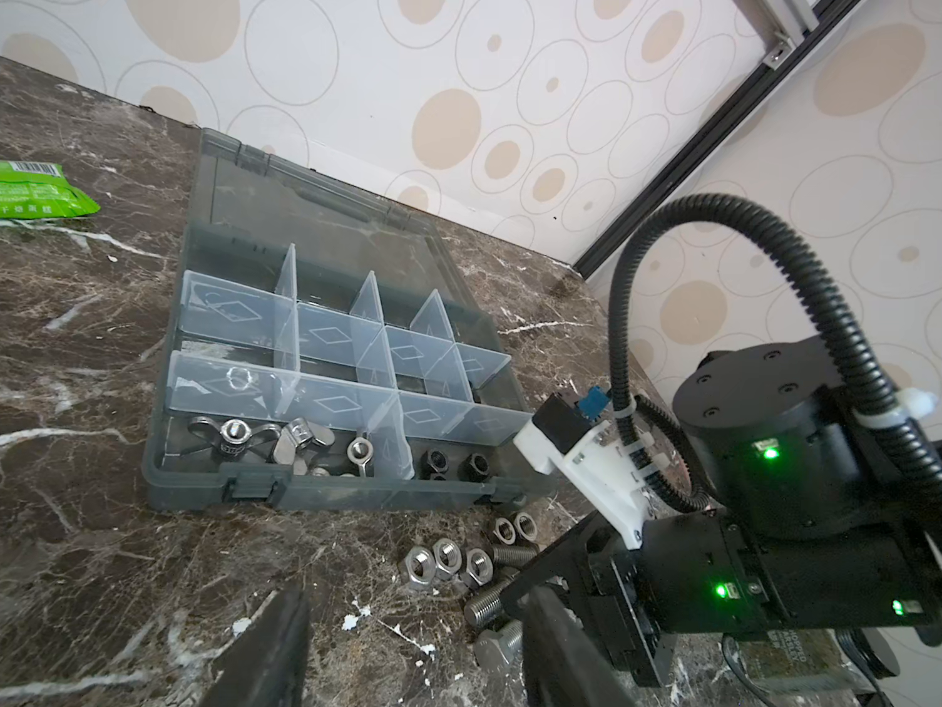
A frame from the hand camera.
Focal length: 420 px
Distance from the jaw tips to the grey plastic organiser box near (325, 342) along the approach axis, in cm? 26.0 cm
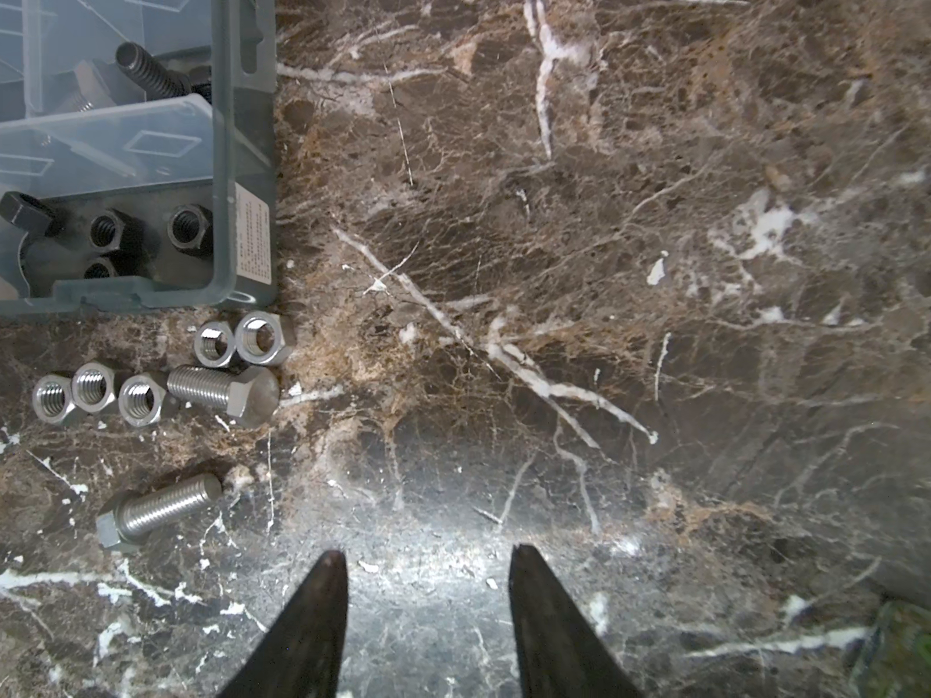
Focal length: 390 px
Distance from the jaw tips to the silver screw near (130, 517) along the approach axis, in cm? 6.9 cm
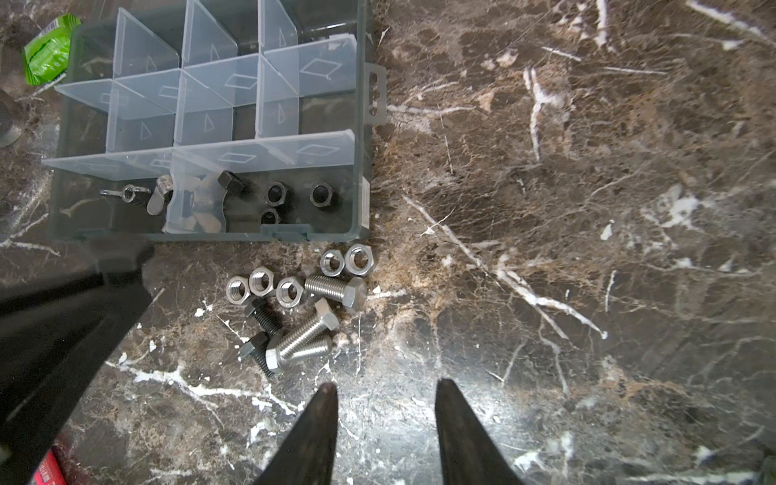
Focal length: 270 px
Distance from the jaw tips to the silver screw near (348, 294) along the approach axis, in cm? 10.6 cm
